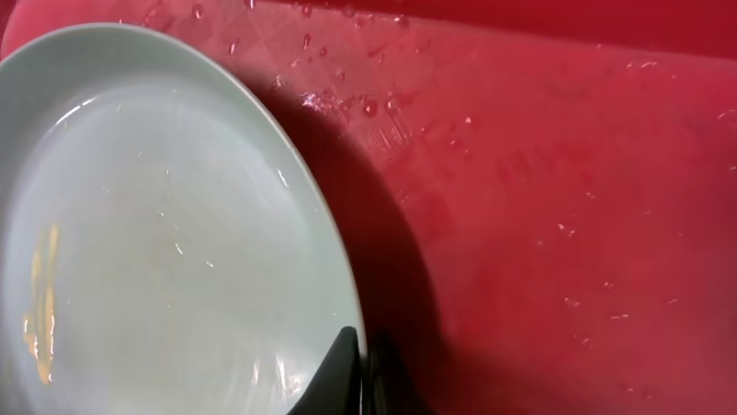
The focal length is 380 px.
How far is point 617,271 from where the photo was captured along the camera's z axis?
82 millimetres

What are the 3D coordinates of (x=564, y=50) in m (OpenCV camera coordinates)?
(0.043, -0.035, 0.083)

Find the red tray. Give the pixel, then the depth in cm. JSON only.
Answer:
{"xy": [553, 173], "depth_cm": 8.5}

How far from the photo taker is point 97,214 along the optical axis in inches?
5.06

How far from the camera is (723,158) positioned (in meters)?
0.07

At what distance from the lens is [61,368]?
13.6 cm

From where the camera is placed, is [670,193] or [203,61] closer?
[670,193]

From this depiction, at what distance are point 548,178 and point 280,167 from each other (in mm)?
67

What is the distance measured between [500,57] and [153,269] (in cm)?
12.0

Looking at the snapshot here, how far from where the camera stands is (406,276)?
9.7 centimetres

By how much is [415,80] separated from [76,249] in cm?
13.2

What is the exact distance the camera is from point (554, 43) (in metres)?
0.08

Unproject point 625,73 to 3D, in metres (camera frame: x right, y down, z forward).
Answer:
(0.055, -0.029, 0.080)

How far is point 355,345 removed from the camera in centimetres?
8.2

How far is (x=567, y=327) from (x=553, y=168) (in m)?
0.04

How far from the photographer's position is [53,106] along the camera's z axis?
0.13 m

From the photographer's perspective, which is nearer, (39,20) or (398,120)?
(398,120)

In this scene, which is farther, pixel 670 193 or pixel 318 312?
pixel 318 312
